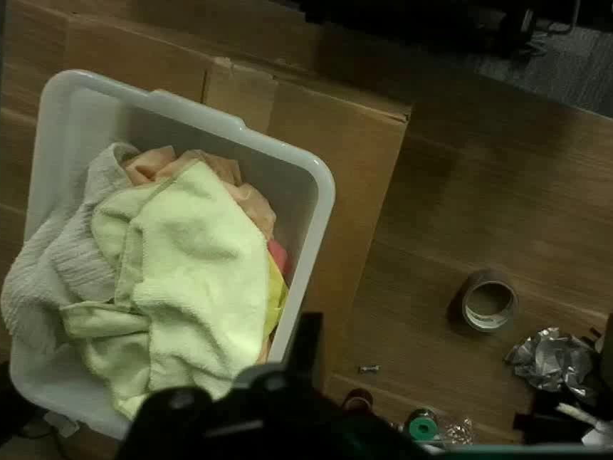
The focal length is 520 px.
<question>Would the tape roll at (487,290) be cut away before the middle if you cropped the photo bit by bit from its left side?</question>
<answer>no</answer>
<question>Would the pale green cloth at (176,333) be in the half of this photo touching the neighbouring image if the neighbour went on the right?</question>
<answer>no</answer>
